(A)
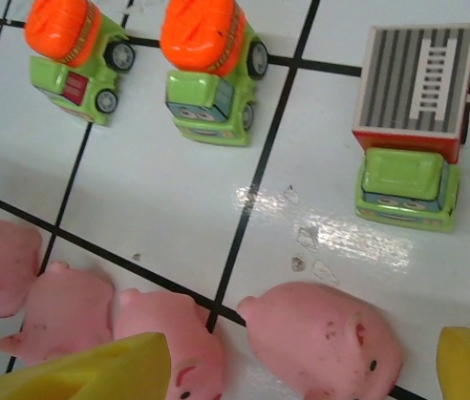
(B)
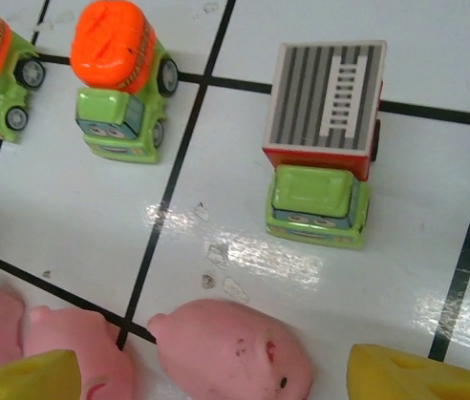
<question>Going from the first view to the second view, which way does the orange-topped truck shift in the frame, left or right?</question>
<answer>left</answer>
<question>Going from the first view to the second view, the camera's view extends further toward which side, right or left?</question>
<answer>right</answer>
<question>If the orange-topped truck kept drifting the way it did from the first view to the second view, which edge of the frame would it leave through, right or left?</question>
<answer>left</answer>
